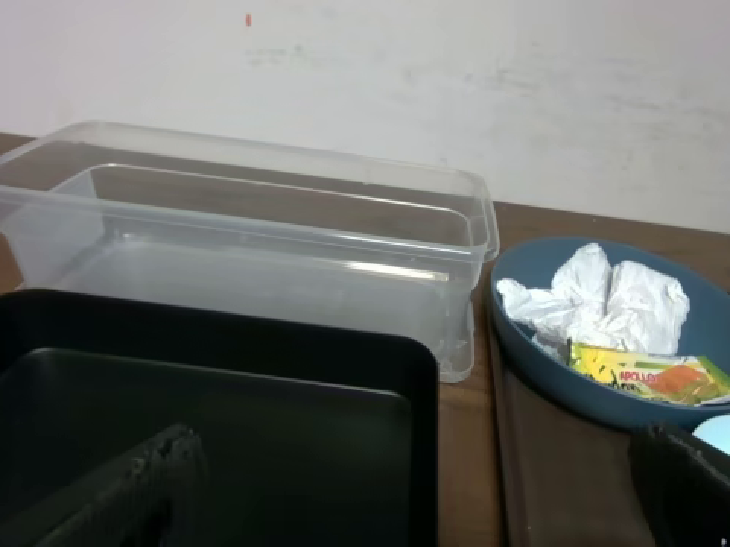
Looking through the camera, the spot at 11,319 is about 324 millimetres away.
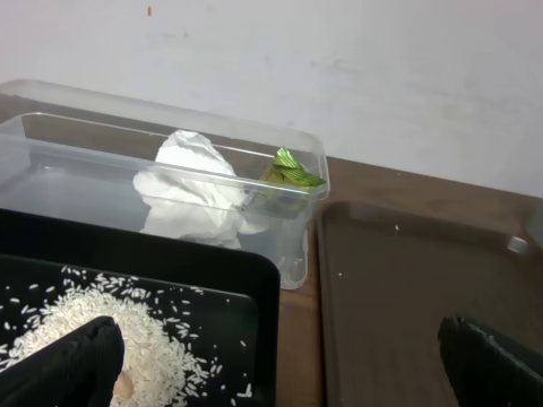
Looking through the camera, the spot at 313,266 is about 376 millimetres away.
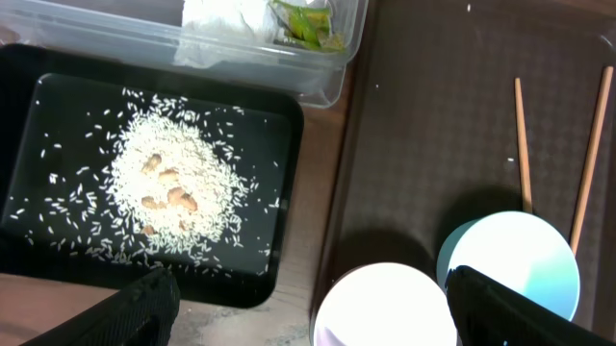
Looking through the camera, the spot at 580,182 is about 326 millimetres away.
